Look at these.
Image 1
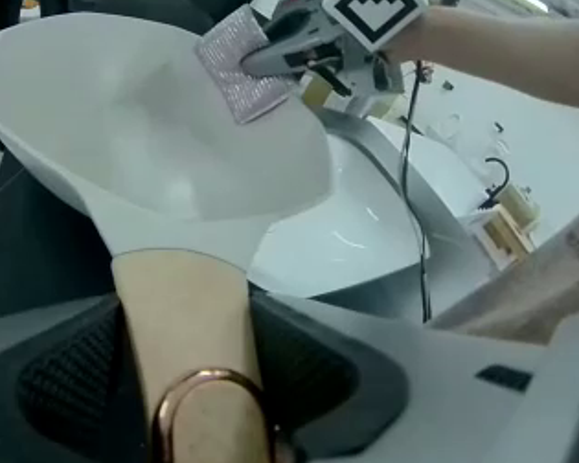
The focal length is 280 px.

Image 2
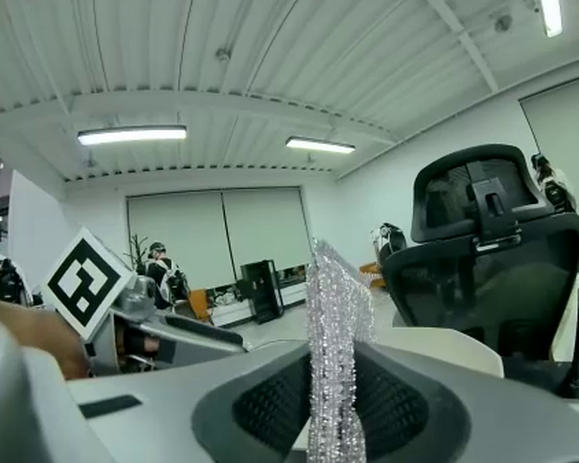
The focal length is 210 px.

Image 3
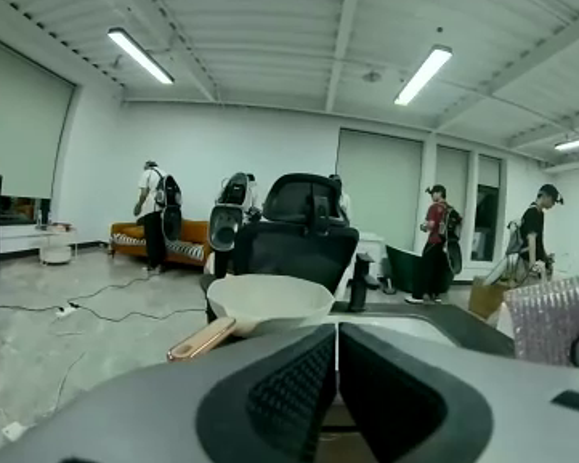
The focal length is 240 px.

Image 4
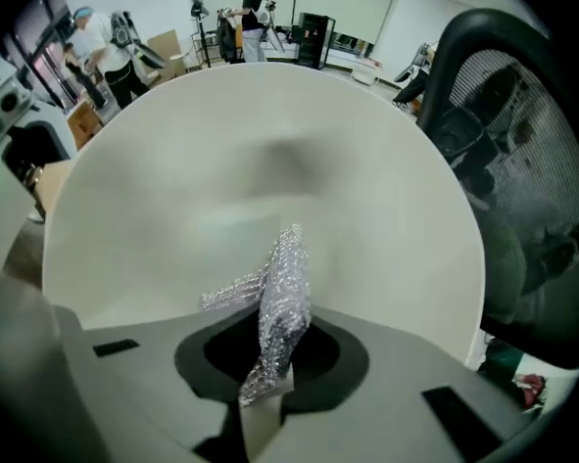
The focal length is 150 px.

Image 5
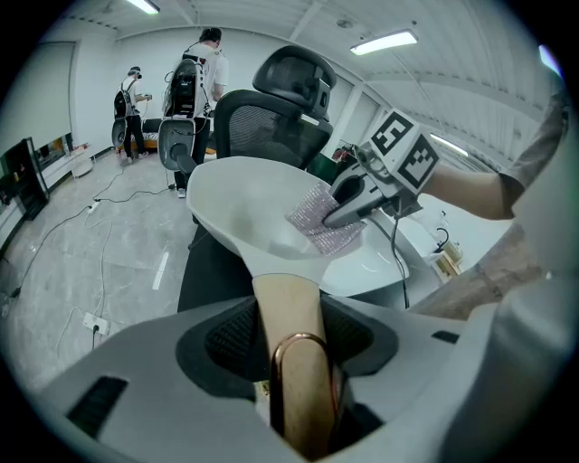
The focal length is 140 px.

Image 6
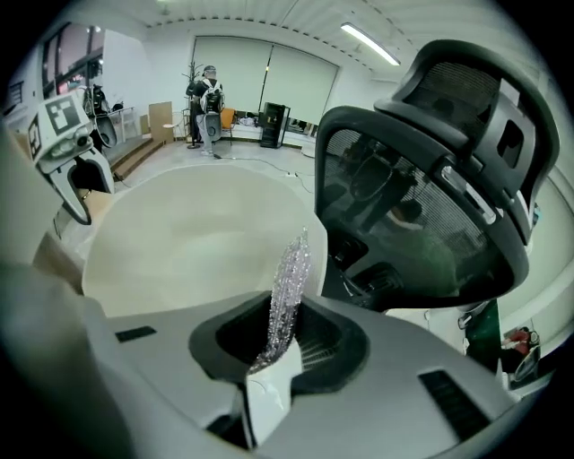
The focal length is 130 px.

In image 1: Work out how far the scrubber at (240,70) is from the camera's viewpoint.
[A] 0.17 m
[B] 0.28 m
B
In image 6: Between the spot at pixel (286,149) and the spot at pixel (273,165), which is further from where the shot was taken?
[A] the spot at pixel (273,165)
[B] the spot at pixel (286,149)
B
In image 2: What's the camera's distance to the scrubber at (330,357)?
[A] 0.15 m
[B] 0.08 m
B
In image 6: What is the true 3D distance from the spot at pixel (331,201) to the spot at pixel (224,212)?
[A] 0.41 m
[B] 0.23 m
B
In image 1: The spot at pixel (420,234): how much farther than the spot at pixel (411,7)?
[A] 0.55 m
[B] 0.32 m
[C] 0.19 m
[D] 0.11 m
B
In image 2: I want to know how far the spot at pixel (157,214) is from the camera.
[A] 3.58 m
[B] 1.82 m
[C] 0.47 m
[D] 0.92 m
A
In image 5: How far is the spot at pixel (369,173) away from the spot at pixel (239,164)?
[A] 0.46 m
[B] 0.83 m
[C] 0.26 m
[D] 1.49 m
C
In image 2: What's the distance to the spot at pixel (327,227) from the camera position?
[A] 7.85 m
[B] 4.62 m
B
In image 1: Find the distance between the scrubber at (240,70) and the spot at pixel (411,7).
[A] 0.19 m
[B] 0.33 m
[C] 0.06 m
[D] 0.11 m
A
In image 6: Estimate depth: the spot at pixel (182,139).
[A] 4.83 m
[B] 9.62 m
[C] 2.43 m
C
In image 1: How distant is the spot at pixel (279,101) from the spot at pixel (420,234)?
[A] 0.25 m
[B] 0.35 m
B
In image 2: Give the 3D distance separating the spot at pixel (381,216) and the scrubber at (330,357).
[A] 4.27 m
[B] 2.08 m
A
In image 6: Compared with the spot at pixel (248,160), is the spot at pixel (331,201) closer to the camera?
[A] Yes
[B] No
A
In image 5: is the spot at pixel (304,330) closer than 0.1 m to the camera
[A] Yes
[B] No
A
